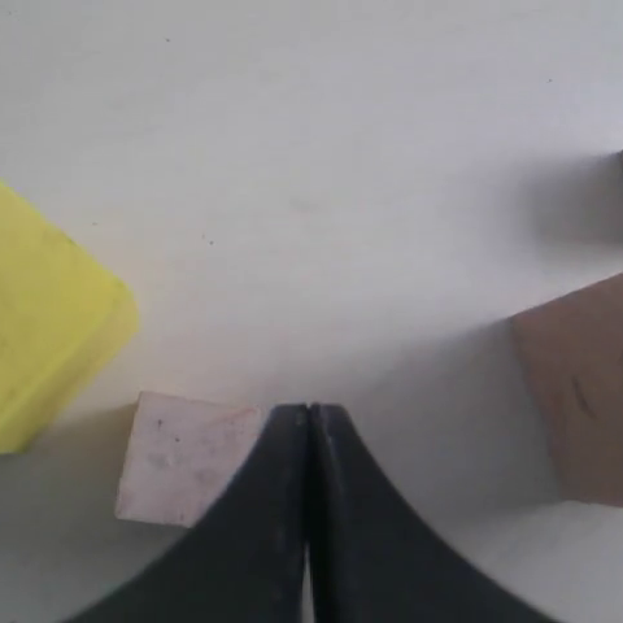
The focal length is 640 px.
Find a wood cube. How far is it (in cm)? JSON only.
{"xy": [190, 447], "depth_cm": 20.5}
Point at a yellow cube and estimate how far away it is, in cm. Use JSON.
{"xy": [12, 317], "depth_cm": 17.9}
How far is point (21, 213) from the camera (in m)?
0.187
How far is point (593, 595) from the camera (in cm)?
26.1
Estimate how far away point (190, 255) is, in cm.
26.0
